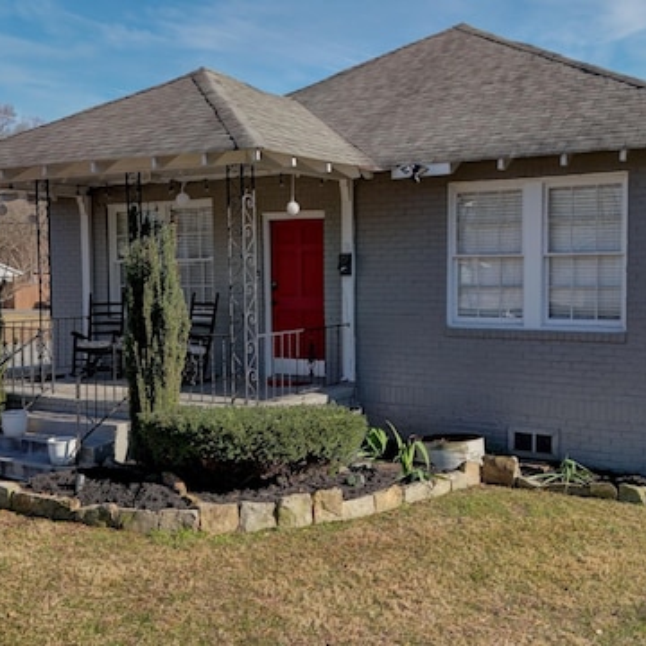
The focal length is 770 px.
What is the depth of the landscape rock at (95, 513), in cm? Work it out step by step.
Edge pixels: (76, 515), (117, 515)
Real size ≈ 31.2 cm
Apparent size = 117 - 76 = 41 px
Depth = focal length × real size / apparent size = 770 × 31.2 / 41 = 586.0 cm
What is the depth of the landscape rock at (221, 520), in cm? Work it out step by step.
Edge pixels: (199, 518), (239, 518)
Real size ≈ 30.2 cm
Apparent size = 239 - 199 = 40 px
Depth = focal length × real size / apparent size = 770 × 30.2 / 40 = 581.4 cm
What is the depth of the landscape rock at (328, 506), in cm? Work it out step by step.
Edge pixels: (327, 489), (327, 522)
Real size ≈ 26.7 cm
Apparent size = 522 - 489 = 33 px
Depth = focal length × real size / apparent size = 770 × 26.7 / 33 = 623.0 cm
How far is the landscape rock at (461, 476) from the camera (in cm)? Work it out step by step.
Edge pixels: (445, 475), (481, 464)
Real size ≈ 34.9 cm
Apparent size = √((481 - 445)² + (475 - 464)²) = 38 px
Depth = focal length × real size / apparent size = 770 × 34.9 / 38 = 707.2 cm
